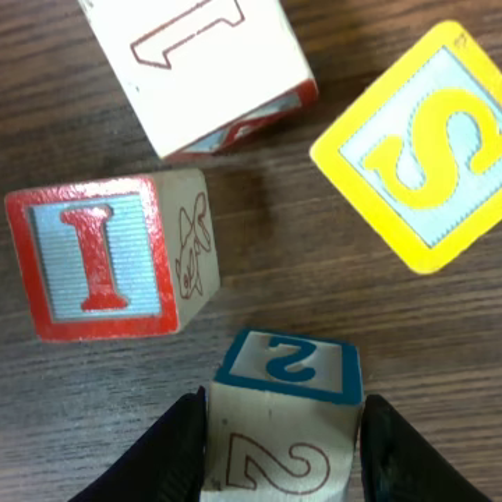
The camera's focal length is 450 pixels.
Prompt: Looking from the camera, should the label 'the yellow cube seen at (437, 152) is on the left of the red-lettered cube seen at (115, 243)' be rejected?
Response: yes

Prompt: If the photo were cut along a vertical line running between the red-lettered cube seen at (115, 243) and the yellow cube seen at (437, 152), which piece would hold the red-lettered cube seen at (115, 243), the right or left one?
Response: left

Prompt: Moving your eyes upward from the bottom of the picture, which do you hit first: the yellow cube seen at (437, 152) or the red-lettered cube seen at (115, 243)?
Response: the red-lettered cube

